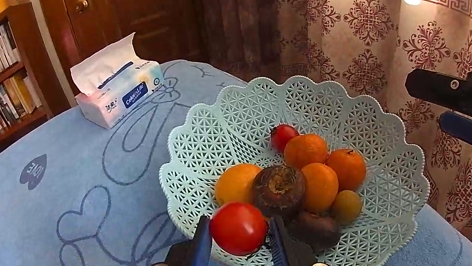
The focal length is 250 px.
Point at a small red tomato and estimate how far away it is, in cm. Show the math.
Pixel: (283, 136)
Endpoints: (272, 146), (291, 126)
Apparent span = √((291 − 272)² + (146 − 126)²) = 28 px
Actual span ≈ 2.8 cm
Distance from the camera = focal length × actual span ÷ apparent span = 250 × 2.8 ÷ 28 = 25.0 cm
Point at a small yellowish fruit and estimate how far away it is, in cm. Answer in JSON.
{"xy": [346, 206], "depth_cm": 17.9}
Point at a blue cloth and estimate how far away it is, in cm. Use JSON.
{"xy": [63, 196], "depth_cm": 23.7}
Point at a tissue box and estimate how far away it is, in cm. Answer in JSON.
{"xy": [115, 92], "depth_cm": 31.1}
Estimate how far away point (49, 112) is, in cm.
88.2
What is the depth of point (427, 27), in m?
0.294
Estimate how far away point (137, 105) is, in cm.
35.3
